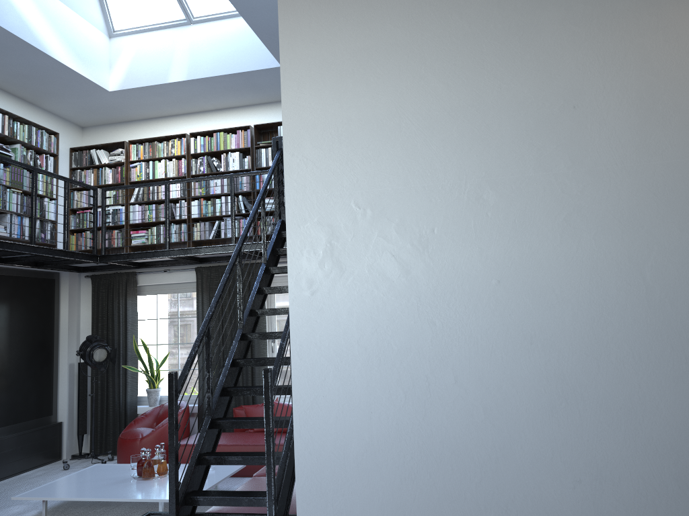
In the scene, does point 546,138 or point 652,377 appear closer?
point 652,377

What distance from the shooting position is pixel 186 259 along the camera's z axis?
7.45 m

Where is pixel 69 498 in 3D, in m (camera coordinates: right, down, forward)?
(-2.29, 2.21, 4.97)

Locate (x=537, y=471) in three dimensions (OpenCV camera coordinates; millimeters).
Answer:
(794, 975, 2448)

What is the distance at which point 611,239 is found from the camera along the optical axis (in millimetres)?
2502

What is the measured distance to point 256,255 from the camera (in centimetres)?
736

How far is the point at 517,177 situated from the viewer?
8.59ft

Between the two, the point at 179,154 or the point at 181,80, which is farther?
the point at 179,154

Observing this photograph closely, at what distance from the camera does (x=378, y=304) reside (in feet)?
8.79

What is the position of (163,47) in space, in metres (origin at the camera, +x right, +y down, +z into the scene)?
(-2.20, -2.27, 7.25)

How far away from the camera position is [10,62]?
642cm

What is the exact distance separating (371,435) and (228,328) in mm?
5218

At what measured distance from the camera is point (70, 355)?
7945mm

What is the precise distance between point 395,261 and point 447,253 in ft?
0.76

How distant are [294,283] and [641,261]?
150 centimetres

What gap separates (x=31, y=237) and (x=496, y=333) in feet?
17.4

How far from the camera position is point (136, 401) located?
25.5 feet

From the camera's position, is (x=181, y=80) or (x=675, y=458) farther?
(x=181, y=80)

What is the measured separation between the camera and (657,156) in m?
2.50

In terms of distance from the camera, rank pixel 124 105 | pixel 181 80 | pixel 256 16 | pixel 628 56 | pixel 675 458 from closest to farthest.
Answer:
pixel 675 458, pixel 628 56, pixel 256 16, pixel 181 80, pixel 124 105

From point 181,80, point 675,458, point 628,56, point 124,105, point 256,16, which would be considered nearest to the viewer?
point 675,458

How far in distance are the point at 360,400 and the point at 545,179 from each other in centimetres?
126

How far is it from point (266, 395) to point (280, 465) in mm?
471
